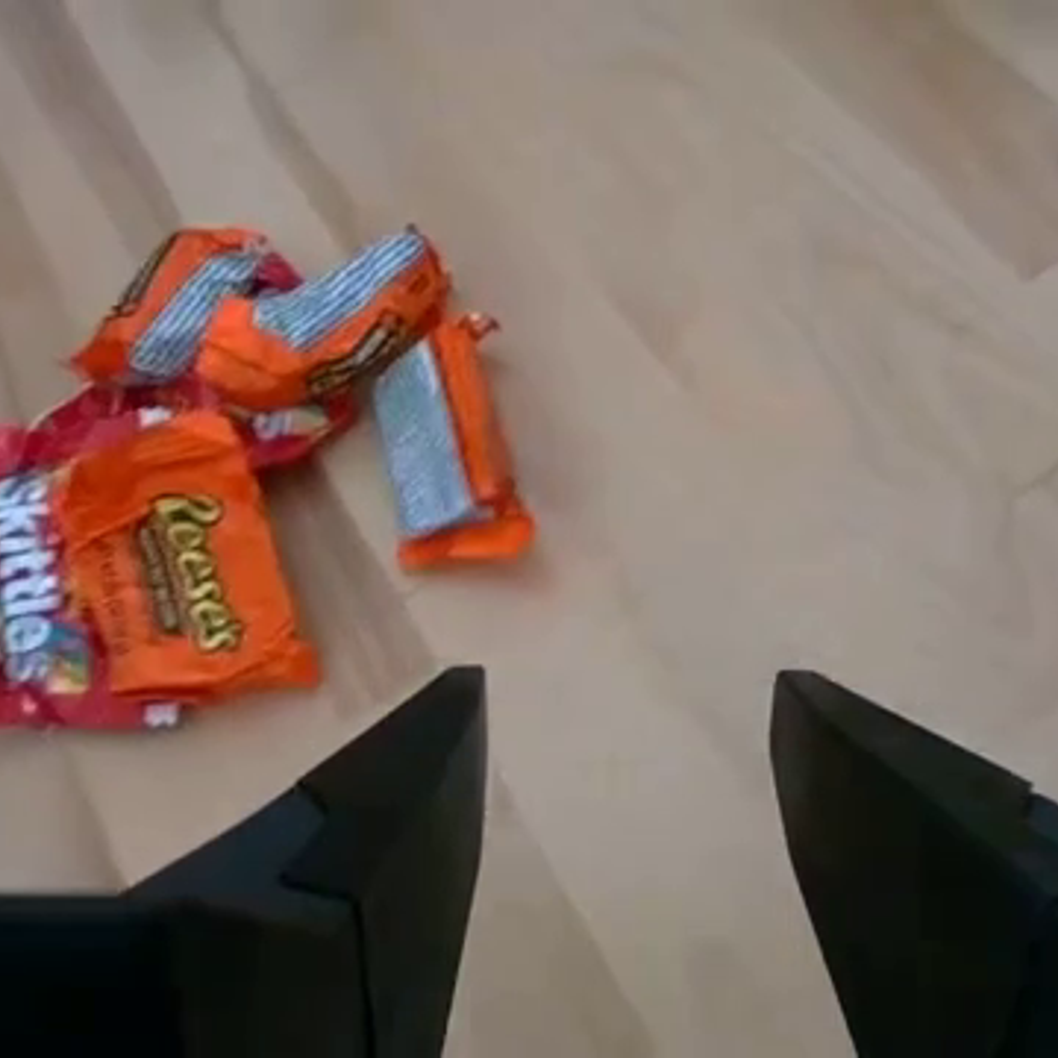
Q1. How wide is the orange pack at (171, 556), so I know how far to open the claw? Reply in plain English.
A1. To fit around the orange pack at (171, 556), the fingers should spread 48 mm.

